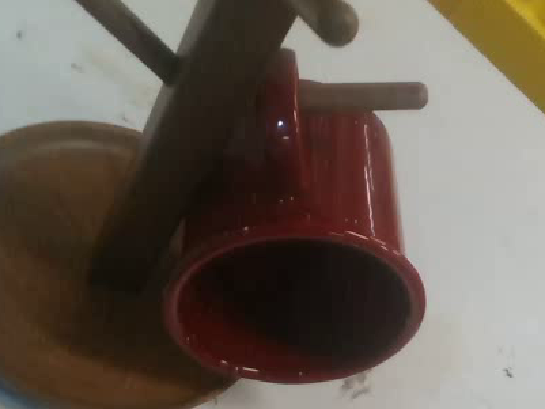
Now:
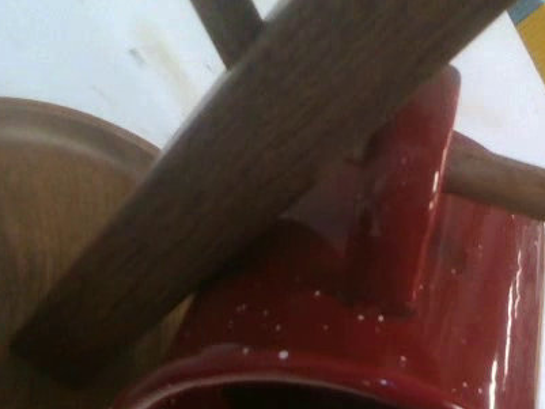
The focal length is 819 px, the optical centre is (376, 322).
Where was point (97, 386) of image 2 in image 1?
[148, 288]
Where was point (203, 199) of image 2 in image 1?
[176, 157]
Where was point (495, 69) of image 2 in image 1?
out of view
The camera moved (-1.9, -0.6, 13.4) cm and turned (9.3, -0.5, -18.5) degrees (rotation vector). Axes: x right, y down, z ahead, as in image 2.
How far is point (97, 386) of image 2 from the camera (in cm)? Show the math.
Match in image 1: (148, 288)
Lens distortion: small
With the camera's turn undone = (148, 288) rotated by (-9.3, 0.5, 18.5) degrees = (157, 349)
Parallax in x = 157 - 97 = 60 px
Pixels from centre = 157 - 376 = -219 px
Depth = (focal length · move right - pixels from centre · move ahead) / parallax = (819 · (-1.9) - (-219) · 13.4) / 60 = (-1556.1 - (-2934.6)) / 60 = 1378.5 / 60 = 23.0 cm
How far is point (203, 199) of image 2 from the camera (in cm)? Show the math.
Match in image 1: (176, 157)
Lens distortion: small
With the camera's turn undone = (176, 157) rotated by (-9.3, 0.5, 18.5) degrees = (228, 238)
Parallax in y = 238 - 199 = 39 px
Pixels from centre = 238 - 322 = -84 px
Depth = (focal length · move down - pixels from centre · move ahead) / parallax = (819 · (-0.6) - (-84) · 13.4) / 39 = (-491.4 - (-1125.6)) / 39 = 634.2 / 39 = 16.3 cm
